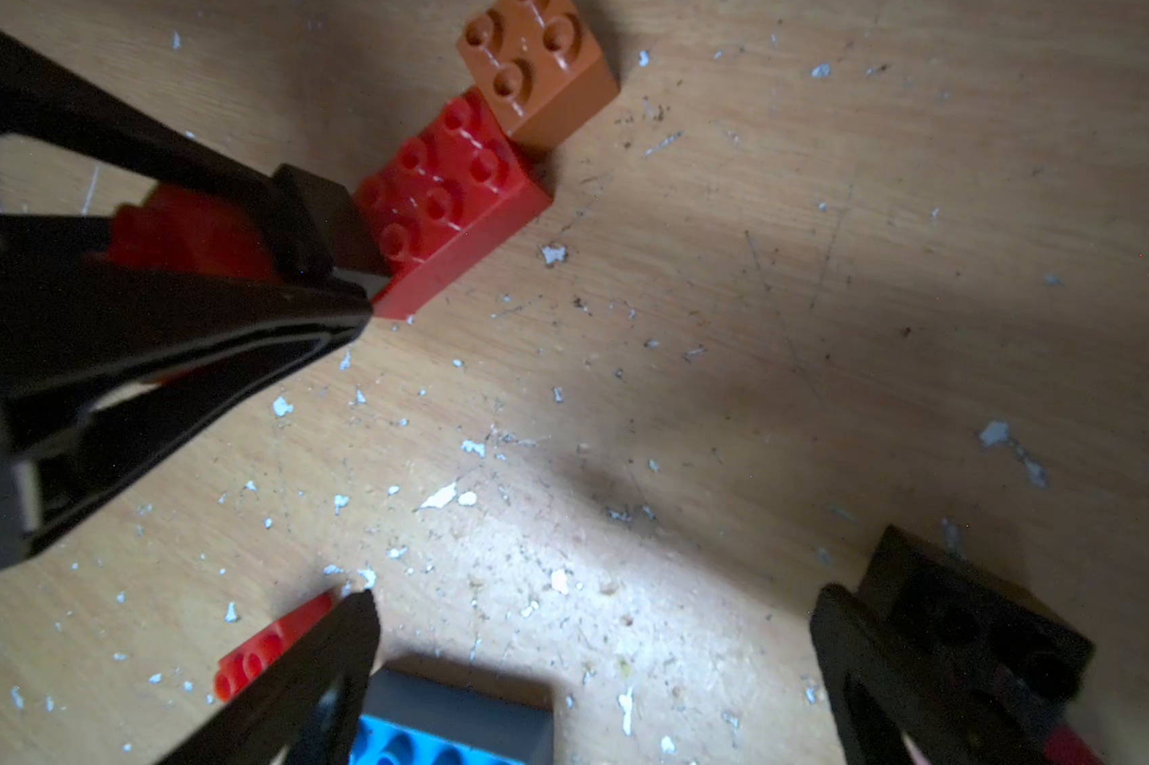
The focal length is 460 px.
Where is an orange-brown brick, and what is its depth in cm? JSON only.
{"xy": [527, 47], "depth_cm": 12.0}
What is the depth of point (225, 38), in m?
0.179
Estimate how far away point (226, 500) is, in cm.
17.7
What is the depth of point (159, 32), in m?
0.191
